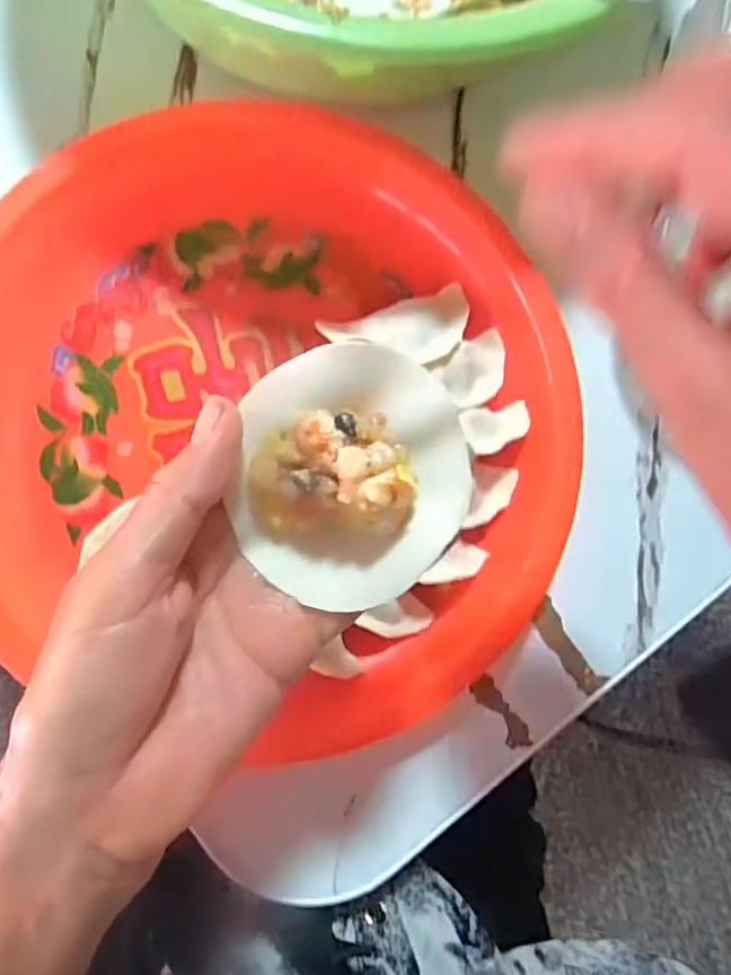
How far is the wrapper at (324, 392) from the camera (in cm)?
19.0
